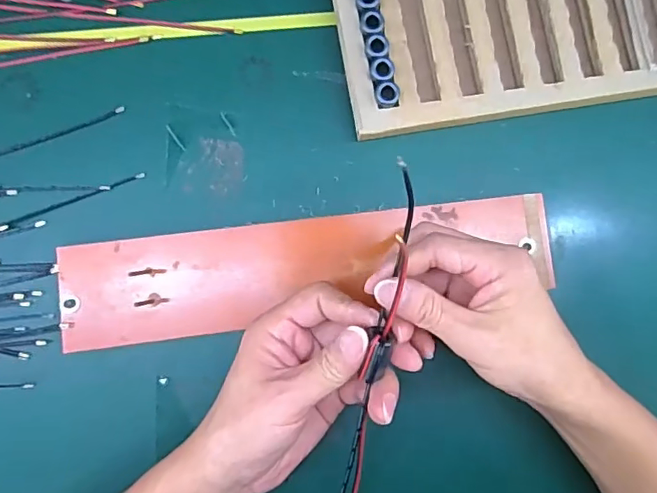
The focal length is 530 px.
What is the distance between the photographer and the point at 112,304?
0.376 m

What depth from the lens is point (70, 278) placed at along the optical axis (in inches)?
14.91

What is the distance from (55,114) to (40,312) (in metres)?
0.139

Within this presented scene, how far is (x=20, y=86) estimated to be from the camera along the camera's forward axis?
39.2 cm

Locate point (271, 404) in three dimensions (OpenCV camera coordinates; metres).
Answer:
(-0.030, 0.088, 0.310)

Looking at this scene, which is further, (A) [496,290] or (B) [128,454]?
(B) [128,454]

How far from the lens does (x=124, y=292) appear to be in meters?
0.376

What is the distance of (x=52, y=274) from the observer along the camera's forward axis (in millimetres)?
386

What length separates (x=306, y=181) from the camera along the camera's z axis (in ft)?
1.279

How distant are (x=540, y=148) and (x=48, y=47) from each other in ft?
1.207

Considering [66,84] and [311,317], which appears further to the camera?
[66,84]

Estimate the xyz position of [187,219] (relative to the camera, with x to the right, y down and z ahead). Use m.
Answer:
(-0.099, -0.021, 0.392)

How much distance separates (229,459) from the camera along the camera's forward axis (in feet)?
1.041

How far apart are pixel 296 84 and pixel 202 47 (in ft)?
0.244

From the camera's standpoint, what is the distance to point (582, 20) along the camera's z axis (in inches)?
14.69

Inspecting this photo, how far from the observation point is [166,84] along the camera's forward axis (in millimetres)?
392

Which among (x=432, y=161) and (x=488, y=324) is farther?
(x=432, y=161)

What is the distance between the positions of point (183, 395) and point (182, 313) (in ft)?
0.192

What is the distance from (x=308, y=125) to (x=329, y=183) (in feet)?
0.151

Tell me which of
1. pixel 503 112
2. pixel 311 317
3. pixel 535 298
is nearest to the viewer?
pixel 535 298

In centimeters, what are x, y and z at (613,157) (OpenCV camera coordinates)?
(21.9, -6.9, 37.7)

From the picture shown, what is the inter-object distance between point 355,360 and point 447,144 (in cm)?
17.8

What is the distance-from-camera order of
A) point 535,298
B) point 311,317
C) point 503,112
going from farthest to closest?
point 503,112 → point 311,317 → point 535,298
